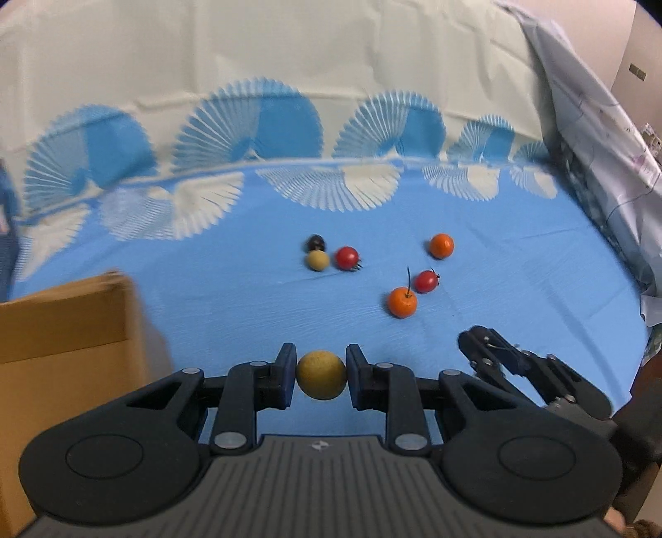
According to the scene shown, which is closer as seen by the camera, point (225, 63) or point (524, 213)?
point (225, 63)

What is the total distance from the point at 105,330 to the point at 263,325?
0.594 feet

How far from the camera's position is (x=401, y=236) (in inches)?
18.66

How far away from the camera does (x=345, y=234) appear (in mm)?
459

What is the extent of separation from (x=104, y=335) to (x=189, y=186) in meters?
0.298

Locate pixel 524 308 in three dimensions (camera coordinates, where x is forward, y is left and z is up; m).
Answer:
(0.416, -0.323, -0.052)

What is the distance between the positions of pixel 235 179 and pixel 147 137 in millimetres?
171

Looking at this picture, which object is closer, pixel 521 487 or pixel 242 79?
pixel 521 487

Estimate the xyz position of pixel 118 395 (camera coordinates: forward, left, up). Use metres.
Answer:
(0.243, 0.205, -0.120)

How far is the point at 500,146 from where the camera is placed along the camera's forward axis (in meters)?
0.699

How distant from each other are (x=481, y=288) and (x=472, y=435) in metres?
0.428

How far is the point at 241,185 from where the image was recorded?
1.593 ft

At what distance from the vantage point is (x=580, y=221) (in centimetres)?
63.1

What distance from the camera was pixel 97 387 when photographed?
0.791ft

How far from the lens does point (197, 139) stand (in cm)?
44.1

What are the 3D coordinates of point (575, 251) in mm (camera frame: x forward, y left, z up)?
(536, -590, 57)

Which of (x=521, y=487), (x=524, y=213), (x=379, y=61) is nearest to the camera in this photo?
(x=521, y=487)

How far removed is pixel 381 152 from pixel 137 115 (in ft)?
1.544

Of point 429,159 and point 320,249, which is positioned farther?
point 429,159

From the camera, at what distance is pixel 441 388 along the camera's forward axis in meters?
0.092

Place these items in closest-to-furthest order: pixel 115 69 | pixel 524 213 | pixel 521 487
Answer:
pixel 521 487, pixel 115 69, pixel 524 213

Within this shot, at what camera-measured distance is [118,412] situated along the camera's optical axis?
0.061 m

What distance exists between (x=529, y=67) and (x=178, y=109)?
0.861 m
